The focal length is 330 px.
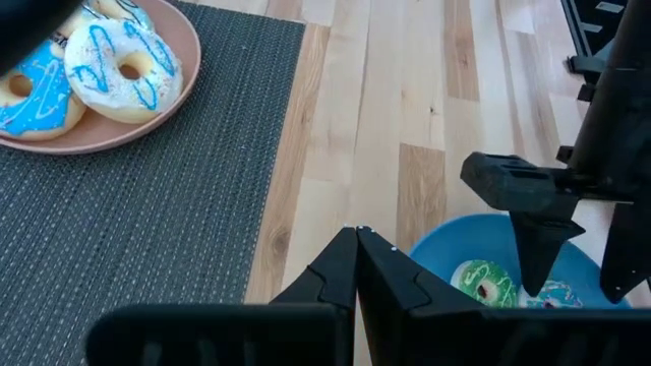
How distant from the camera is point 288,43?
0.360m

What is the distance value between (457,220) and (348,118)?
0.463ft

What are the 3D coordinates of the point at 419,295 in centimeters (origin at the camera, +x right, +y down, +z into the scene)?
(1.7, 2.1, 6.2)

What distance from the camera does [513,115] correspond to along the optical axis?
35.7 cm

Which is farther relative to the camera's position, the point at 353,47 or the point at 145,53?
the point at 353,47

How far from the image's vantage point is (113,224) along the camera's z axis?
0.825ft

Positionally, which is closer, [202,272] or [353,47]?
[202,272]

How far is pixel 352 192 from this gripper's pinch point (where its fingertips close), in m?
0.182

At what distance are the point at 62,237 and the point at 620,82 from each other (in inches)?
14.79

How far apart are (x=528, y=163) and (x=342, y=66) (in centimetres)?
22.3

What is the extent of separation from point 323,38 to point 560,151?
263mm

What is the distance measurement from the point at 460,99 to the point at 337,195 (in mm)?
185

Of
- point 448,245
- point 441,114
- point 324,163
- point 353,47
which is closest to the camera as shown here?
point 448,245

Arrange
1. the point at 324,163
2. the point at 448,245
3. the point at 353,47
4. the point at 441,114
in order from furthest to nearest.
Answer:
1. the point at 353,47
2. the point at 441,114
3. the point at 324,163
4. the point at 448,245

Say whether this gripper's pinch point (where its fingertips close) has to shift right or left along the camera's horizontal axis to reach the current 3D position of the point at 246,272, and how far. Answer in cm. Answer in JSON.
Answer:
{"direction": "left", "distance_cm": 7.2}

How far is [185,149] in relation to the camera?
0.942ft

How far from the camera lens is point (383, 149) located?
1.032ft

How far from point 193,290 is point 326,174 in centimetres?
14.1

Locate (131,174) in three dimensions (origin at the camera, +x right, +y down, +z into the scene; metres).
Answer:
(-0.163, -0.010, 0.271)

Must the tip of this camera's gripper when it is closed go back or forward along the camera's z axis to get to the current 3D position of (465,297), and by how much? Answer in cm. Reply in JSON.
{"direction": "back", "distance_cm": 4.7}

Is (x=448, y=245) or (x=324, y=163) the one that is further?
(x=324, y=163)

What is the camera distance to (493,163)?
198 millimetres

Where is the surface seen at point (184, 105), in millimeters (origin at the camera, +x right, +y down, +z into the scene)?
(-135, -76, 307)

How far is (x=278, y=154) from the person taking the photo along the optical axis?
0.298m

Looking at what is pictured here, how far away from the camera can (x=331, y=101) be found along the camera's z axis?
1.092 ft

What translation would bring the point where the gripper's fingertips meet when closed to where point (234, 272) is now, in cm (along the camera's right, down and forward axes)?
(-8.1, 4.6, 13.8)

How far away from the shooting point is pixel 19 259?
0.232m
